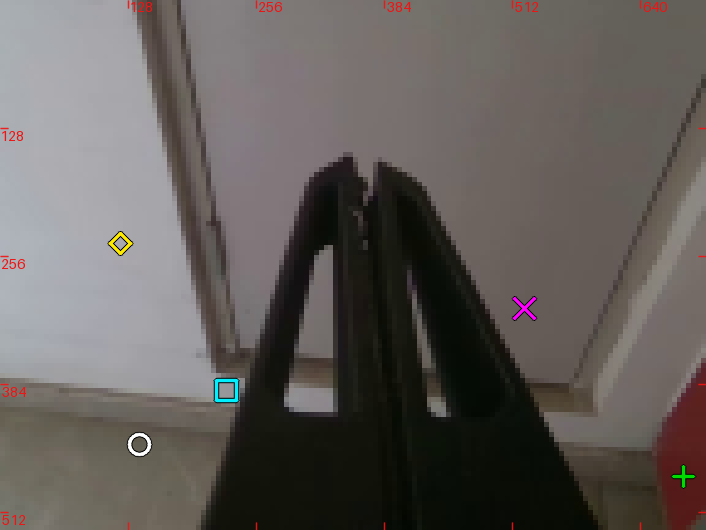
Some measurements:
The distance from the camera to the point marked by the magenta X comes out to 103.7 cm.
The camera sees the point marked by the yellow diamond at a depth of 97.6 cm.
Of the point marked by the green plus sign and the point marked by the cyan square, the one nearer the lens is the point marked by the green plus sign.
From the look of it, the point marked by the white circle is 127.6 cm from the camera.
